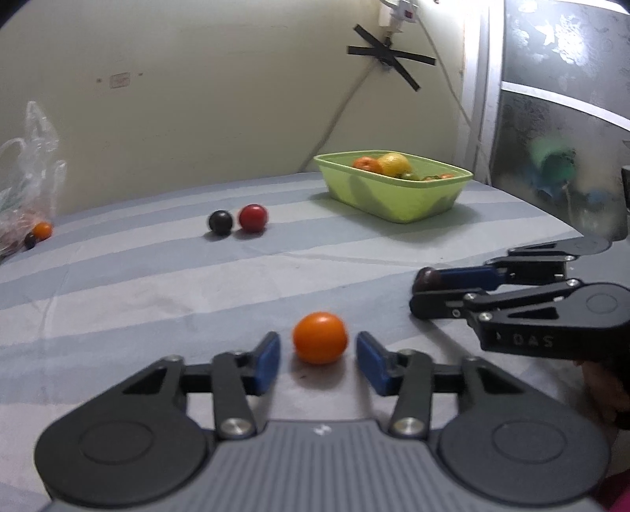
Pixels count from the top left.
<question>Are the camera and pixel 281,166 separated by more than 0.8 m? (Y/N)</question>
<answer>N</answer>
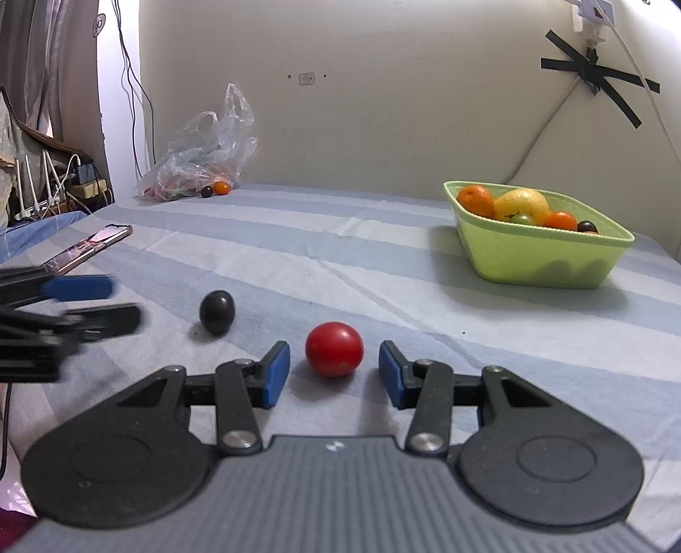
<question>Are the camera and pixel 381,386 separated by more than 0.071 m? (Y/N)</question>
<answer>Y</answer>
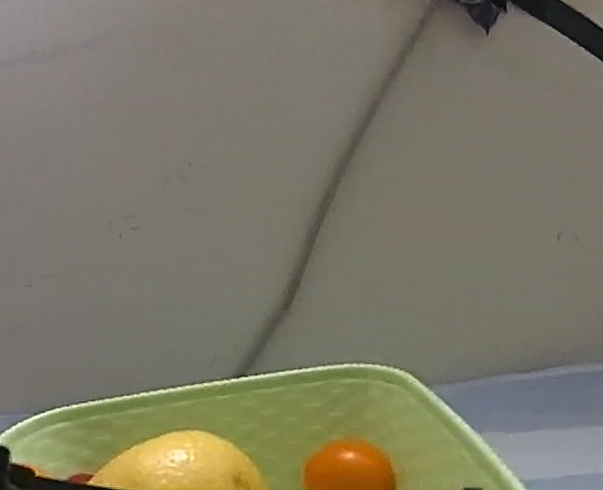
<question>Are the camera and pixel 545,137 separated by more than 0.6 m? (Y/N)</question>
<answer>N</answer>
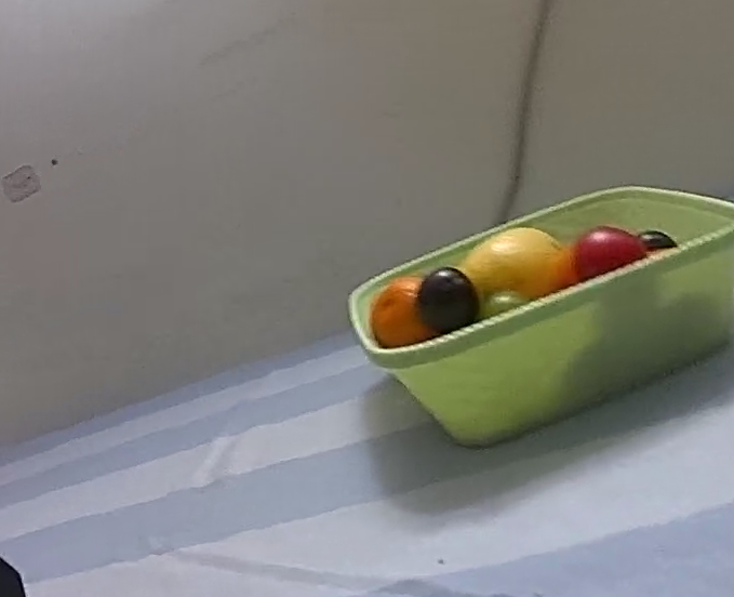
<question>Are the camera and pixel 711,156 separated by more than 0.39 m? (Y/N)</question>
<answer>Y</answer>
